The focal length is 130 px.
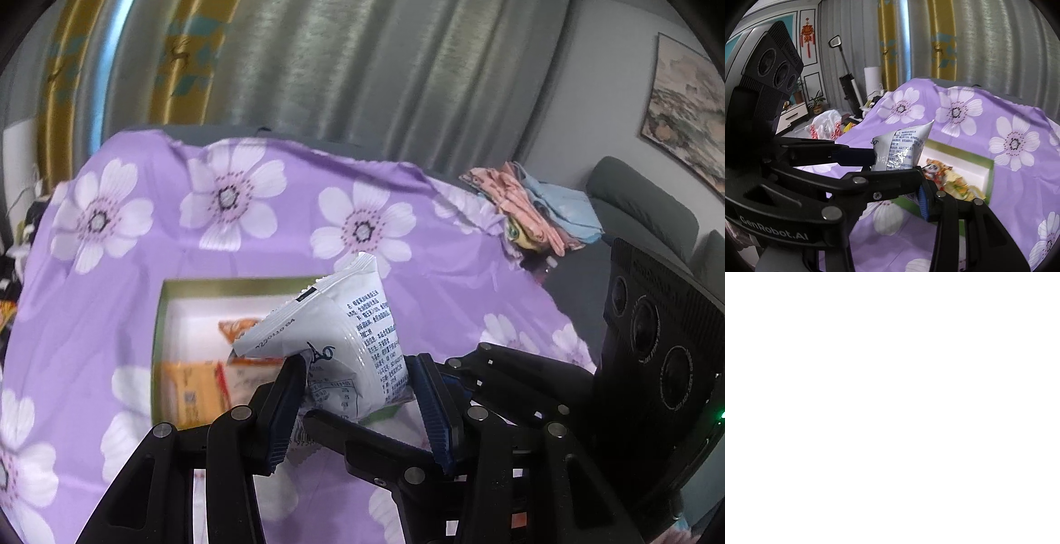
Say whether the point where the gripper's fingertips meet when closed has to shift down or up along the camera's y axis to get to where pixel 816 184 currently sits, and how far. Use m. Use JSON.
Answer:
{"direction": "up", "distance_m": 0.017}

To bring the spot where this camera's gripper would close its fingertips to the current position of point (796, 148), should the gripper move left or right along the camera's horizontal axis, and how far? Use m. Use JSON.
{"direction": "left", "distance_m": 0.080}

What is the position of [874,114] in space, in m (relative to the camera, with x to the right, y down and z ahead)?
(-0.090, -0.105, 0.606)

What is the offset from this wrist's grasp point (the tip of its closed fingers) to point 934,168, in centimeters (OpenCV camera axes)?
(9.7, 4.0, 16.1)

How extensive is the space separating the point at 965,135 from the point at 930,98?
23.5 centimetres

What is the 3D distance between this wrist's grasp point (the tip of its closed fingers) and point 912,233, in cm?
18.3

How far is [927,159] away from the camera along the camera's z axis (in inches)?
14.42

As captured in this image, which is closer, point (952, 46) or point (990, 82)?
point (990, 82)

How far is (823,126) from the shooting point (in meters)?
0.74

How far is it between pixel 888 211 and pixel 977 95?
1.716 feet

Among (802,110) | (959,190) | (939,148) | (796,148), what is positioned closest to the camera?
(796,148)

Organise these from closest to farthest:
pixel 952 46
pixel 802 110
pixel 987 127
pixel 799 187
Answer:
pixel 799 187 → pixel 987 127 → pixel 952 46 → pixel 802 110

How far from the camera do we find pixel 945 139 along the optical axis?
1.543 ft

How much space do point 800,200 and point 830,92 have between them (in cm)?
239.0

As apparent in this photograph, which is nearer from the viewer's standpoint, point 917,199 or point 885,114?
point 917,199

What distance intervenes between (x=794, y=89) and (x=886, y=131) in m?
2.00

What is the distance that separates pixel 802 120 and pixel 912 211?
2123 millimetres

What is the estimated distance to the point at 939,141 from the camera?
1.504 feet

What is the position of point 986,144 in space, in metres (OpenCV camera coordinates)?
(0.370, 0.030, 0.417)

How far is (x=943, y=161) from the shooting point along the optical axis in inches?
14.49

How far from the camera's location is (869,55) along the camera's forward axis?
1165 mm

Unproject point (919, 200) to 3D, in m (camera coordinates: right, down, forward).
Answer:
(0.018, 0.044, 0.080)

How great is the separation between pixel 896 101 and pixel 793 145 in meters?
0.63

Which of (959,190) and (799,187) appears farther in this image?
(959,190)

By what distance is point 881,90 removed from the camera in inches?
44.88

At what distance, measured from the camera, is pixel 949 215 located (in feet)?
0.17

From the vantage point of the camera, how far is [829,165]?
0.38 metres
